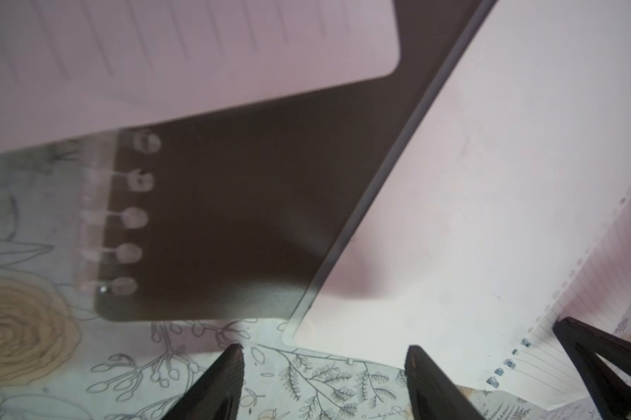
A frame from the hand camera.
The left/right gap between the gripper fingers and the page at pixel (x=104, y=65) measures 5.7cm to the left.
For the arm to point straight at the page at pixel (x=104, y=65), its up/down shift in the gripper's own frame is 9.4cm up.
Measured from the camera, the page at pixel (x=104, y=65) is 6.0cm away.
